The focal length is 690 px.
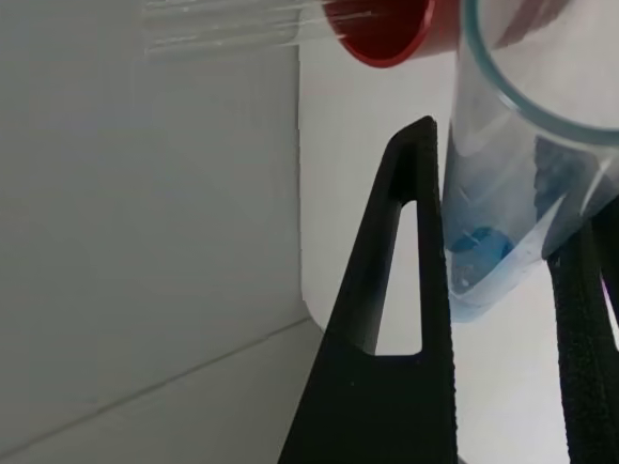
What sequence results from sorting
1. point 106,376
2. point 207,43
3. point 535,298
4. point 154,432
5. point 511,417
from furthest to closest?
1. point 154,432
2. point 106,376
3. point 207,43
4. point 511,417
5. point 535,298

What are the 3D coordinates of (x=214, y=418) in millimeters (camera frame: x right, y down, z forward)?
(-80, 163, 650)

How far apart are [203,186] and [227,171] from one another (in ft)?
0.067

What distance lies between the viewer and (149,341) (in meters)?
0.570

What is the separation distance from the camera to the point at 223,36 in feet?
1.571

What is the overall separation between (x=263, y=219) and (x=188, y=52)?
0.518 ft

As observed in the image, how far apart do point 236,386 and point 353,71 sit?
32.1cm

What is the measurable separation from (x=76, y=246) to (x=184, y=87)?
0.129 meters

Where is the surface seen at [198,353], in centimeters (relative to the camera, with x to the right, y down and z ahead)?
(-8.8, 9.8, 60.5)

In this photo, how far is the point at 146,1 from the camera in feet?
1.443

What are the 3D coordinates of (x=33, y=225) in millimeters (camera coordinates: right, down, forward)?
(-171, -6, 474)

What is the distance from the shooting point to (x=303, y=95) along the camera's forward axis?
52.7 cm

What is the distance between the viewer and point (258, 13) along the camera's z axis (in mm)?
482

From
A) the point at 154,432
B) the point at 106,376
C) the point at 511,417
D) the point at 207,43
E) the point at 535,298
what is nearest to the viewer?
the point at 535,298

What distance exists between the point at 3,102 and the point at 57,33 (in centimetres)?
5.0

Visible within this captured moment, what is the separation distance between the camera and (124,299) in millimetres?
539

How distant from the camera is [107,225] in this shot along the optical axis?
1.648 ft

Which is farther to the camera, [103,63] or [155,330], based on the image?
[155,330]

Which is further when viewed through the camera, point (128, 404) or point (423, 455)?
point (128, 404)

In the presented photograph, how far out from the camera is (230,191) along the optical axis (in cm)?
54.5

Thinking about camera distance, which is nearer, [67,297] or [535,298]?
[535,298]

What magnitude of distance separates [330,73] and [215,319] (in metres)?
0.232

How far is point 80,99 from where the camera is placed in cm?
44.9
